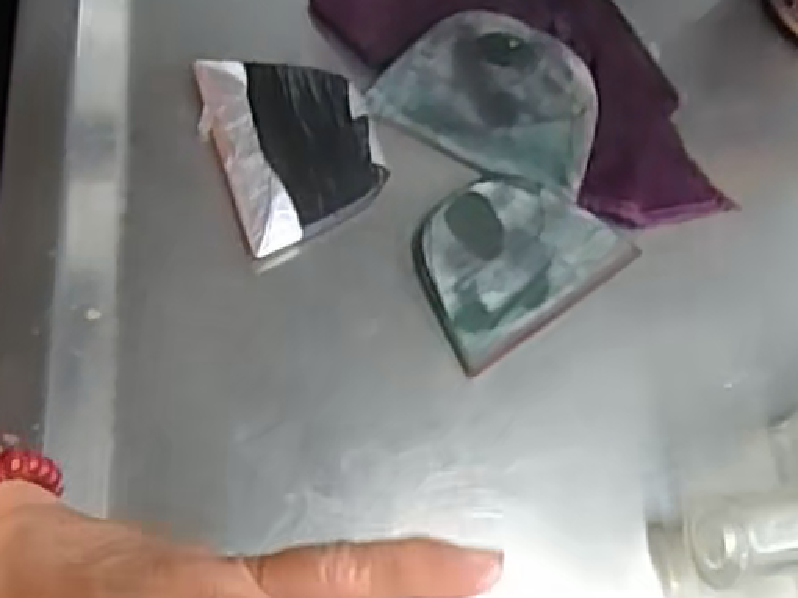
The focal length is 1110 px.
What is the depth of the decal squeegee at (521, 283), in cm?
40.3
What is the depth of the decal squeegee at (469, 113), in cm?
42.2
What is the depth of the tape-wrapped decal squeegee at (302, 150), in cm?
41.5
